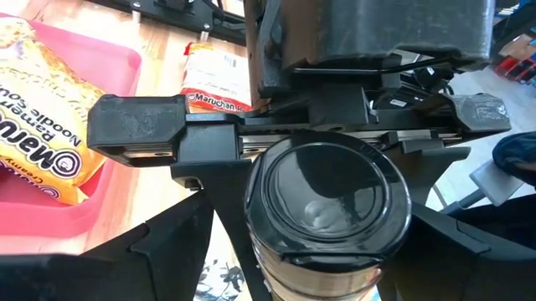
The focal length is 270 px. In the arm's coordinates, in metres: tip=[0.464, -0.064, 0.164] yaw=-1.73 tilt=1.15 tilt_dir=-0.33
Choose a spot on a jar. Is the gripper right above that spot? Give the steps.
Jar: at (327, 208)
Going straight down, the gripper lands at: (294, 200)
Error right in the image ≈ -0.006 m (measured parallel to the ground, though from here the point appears right of the landing spot)
Error up in the image ≈ -0.022 m
Image right, in the arm's axes = (cos(yaw), sin(yaw)) = (cos(-1.73), sin(-1.73)) = (-0.159, -0.987)
Image up, in the arm's axes = (-sin(yaw), cos(yaw)) = (0.987, -0.159)
Move = error right · image right + error up · image up = -0.006 · (-0.159, -0.987) + (-0.022) · (0.987, -0.159) = (-0.021, 0.009) m
New position = tip + move = (0.464, -0.064) + (-0.021, 0.009) = (0.443, -0.055) m
Distance to move = √((-0.021)² + 0.009²) = 0.023 m
Lined up (within 0.02 m)? 0.023 ≥ 0.02, so no
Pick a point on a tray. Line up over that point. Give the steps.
Tray: at (126, 62)
Going straight down, the gripper lands at: (294, 200)
Error right in the image ≈ -0.136 m
Error up in the image ≈ 0.201 m
Image right, in the arm's axes = (cos(yaw), sin(yaw)) = (cos(-1.73), sin(-1.73)) = (-0.159, -0.987)
Image up, in the arm's axes = (-sin(yaw), cos(yaw)) = (0.987, -0.159)
Move = error right · image right + error up · image up = -0.136 · (-0.159, -0.987) + 0.201 · (0.987, -0.159) = (0.220, 0.102) m
New position = tip + move = (0.464, -0.064) + (0.220, 0.102) = (0.684, 0.038) m
Distance to move = √(0.220² + 0.102²) = 0.242 m
Lined up before moving (within 0.02 m)? 0.242 ≥ 0.02, so no
